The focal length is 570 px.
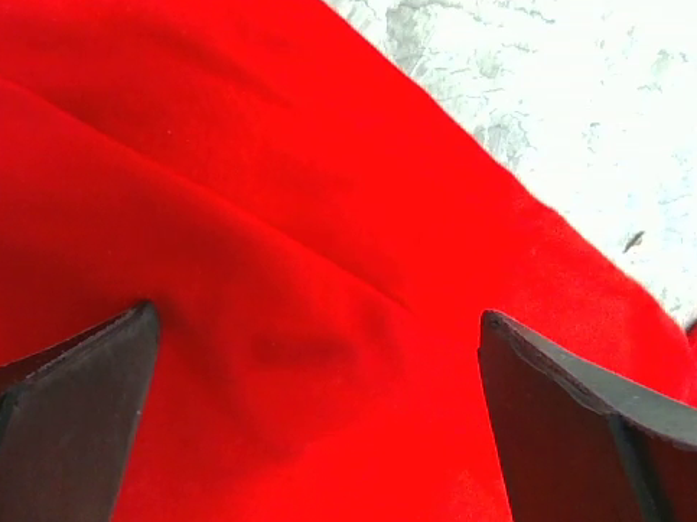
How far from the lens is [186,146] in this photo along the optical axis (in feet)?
0.48

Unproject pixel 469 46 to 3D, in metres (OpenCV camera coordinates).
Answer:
(0.040, -0.071, 0.185)

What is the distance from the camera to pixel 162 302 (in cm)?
15.2

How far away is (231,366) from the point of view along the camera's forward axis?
165mm

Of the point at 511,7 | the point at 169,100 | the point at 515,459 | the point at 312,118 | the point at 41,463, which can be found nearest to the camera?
the point at 41,463

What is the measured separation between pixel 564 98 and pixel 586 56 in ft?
0.06

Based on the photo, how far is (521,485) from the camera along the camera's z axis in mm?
116

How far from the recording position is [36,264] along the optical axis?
134 millimetres

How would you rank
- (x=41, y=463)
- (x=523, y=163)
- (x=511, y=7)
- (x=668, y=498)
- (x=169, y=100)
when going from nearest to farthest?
(x=668, y=498)
(x=41, y=463)
(x=169, y=100)
(x=511, y=7)
(x=523, y=163)

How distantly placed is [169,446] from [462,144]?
0.13 meters

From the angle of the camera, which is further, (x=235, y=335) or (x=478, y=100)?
(x=478, y=100)

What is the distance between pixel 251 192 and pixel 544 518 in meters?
0.11

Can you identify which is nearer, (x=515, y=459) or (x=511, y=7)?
(x=515, y=459)

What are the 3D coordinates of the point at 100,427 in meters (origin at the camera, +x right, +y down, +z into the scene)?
(-0.051, 0.034, 0.115)

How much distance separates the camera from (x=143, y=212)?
0.467 ft

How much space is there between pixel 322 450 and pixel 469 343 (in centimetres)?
6.9

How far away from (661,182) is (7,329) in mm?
267

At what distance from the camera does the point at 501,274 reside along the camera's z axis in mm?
219

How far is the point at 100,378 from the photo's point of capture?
11.5cm

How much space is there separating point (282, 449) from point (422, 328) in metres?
0.06

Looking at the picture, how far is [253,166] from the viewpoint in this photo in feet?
0.51

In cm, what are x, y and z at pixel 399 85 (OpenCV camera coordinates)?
(1.6, -5.4, 17.4)

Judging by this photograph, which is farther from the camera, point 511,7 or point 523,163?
point 523,163
